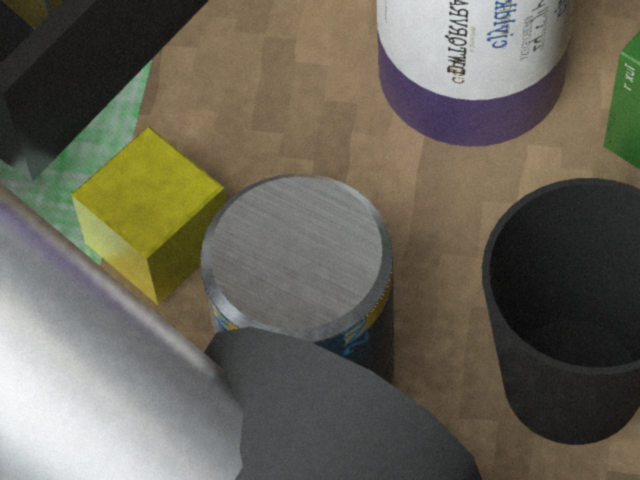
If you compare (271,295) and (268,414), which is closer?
(268,414)

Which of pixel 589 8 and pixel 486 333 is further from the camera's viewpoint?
pixel 589 8

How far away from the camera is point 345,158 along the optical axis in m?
0.88

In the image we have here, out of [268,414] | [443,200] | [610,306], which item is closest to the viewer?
[268,414]

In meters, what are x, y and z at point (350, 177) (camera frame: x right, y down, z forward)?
(0.014, -0.029, 0.879)

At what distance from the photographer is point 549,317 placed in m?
0.83

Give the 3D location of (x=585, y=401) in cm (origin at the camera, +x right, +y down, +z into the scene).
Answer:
(10.4, 6.3, 75.2)

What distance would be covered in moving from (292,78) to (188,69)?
0.163 ft

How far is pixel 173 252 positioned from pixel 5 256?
268 millimetres

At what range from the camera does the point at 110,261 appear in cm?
85.7

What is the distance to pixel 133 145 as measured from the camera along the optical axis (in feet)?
2.74

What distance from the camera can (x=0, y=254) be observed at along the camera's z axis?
56.0cm

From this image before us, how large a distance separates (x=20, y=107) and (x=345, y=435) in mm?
313

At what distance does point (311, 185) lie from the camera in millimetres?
750

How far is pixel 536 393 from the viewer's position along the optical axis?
763 mm

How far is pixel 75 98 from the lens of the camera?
2.864ft

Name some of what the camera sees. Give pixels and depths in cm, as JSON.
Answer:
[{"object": "cup", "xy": [568, 307], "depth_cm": 82.7}, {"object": "can", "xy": [304, 267], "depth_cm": 73.3}]

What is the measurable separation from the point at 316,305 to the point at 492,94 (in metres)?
0.17
